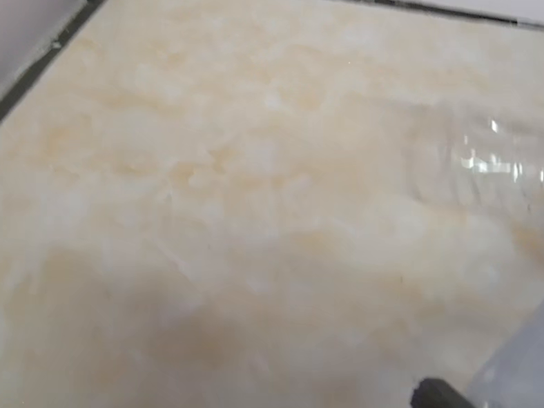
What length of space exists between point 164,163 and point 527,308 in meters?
0.193

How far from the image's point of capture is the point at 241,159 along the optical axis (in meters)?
0.279

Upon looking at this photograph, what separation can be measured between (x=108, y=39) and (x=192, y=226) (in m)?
0.181

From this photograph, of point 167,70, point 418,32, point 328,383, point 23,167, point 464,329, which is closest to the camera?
point 328,383

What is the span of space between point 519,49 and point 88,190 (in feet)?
1.056

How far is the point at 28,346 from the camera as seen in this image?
0.201 metres

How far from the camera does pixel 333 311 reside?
232 mm

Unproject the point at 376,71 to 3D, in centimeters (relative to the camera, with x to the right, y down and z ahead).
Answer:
(7.1, -9.0, 34.1)

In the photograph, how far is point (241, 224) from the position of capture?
253 mm

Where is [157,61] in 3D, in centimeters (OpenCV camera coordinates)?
(-8.6, -9.9, 32.7)

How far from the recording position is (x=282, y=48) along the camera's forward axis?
348 millimetres

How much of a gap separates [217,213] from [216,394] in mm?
87

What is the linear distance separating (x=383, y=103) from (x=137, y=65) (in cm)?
17.3

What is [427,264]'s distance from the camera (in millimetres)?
253

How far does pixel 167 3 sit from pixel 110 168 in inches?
7.04

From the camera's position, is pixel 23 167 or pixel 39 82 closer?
pixel 23 167

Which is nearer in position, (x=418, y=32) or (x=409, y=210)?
(x=409, y=210)

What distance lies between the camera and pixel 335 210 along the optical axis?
0.265 m

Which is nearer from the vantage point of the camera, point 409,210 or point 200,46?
point 409,210

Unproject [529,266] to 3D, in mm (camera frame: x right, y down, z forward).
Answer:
(122, 26, 260)

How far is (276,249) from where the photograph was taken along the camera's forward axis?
247mm

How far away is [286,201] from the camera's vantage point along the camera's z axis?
26.6cm

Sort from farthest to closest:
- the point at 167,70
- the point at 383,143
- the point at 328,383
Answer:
the point at 167,70 > the point at 383,143 > the point at 328,383
